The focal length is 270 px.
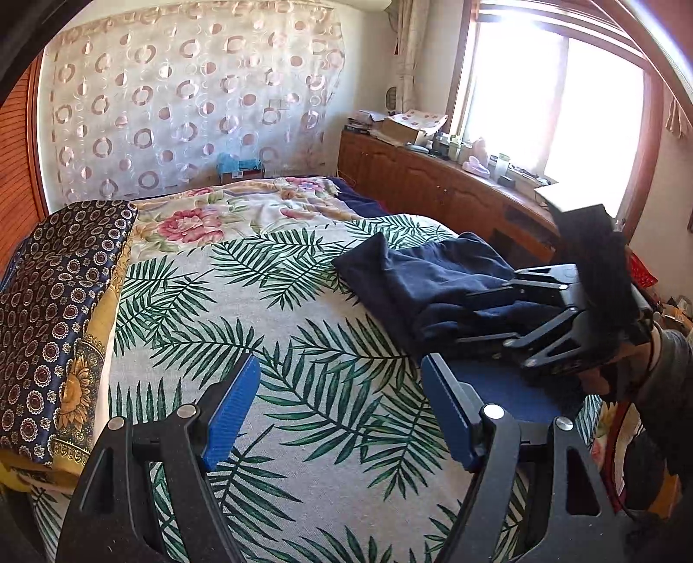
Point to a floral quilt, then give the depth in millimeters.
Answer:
(225, 217), 916 millimeters

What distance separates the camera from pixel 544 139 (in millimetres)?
1068

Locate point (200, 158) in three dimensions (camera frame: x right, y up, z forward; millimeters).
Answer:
(-956, 910, 1484)

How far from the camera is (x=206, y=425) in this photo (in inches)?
2.64

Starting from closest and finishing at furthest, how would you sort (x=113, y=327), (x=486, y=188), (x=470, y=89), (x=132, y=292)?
(x=113, y=327) < (x=132, y=292) < (x=486, y=188) < (x=470, y=89)

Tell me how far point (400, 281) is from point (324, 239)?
5.95 inches

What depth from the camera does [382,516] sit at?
124 mm

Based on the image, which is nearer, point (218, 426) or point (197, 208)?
point (218, 426)

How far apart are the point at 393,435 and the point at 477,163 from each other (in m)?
1.577

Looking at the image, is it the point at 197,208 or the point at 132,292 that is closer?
the point at 132,292

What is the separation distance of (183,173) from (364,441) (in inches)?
76.11

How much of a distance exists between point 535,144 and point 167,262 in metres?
1.876

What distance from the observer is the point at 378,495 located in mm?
135

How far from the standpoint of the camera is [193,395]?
169 millimetres

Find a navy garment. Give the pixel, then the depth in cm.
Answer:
[425, 277], 26.3 cm

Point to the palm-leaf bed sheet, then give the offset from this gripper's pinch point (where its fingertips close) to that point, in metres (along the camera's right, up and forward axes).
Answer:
[260, 303], offset (-0.078, 0.023, 0.124)

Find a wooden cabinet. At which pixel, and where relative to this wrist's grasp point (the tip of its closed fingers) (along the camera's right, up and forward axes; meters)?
[433, 182], offset (0.537, 0.662, 1.250)

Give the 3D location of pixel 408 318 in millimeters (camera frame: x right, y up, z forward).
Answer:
(62, -24, 235)

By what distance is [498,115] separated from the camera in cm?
125.9

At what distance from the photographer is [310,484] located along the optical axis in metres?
0.137

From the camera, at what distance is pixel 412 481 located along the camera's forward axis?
5.64 inches
